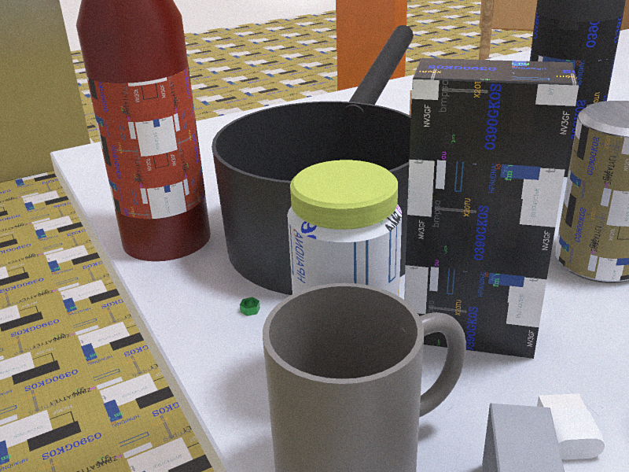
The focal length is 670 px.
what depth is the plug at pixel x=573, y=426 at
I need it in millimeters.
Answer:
The range from the camera to the plug at pixel x=573, y=426 is 358 millimeters.
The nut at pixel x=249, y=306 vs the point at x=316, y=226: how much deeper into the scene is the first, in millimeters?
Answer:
Depth-wise, the nut at pixel x=249, y=306 exceeds the point at x=316, y=226 by 134 millimeters.
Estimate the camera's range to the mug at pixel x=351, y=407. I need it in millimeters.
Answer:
The distance between the lens and the mug at pixel x=351, y=407 is 287 millimeters.
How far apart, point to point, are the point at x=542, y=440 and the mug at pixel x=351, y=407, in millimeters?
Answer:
As the crow flies, the point at x=542, y=440 to the mug at pixel x=351, y=407 is 97 millimeters.
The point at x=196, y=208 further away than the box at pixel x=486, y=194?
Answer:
Yes.
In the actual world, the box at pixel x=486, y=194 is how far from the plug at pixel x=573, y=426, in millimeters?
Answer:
Between the box at pixel x=486, y=194 and the plug at pixel x=573, y=426, the distance is 134 millimeters.
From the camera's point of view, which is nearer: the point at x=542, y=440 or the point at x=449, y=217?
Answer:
Comparing the point at x=542, y=440 and the point at x=449, y=217, the smaller distance from the camera belongs to the point at x=542, y=440.
